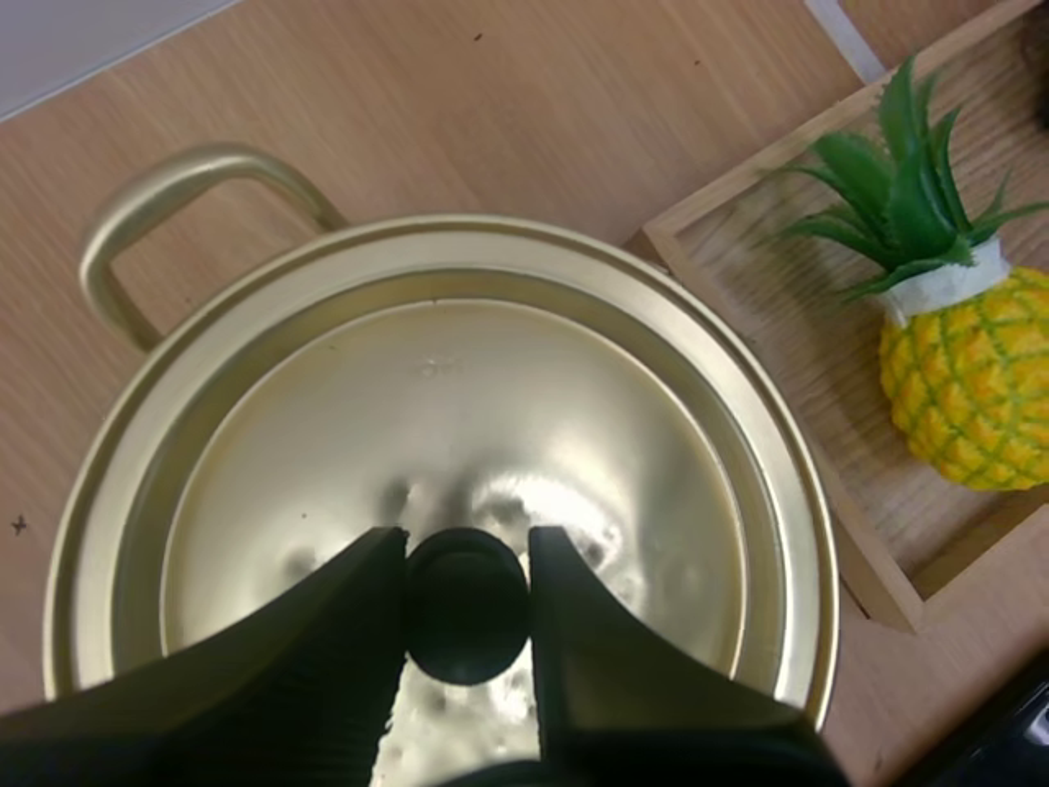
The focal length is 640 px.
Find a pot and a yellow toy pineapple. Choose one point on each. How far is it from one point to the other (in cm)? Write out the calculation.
Pot: at (423, 376), depth ≈ 14.8 cm
Yellow toy pineapple: at (967, 315), depth ≈ 18.0 cm
Offset across the image ≈ 15.0 cm
Depth offset = 18.0 - 14.8 = 3.2 cm
Distance = √(offset across the image² + depth offset²) = √(15.0² + 3.2²) = 15.3 cm
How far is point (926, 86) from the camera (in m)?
0.194
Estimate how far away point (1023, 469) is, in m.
0.182
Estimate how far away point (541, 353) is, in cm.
15.2
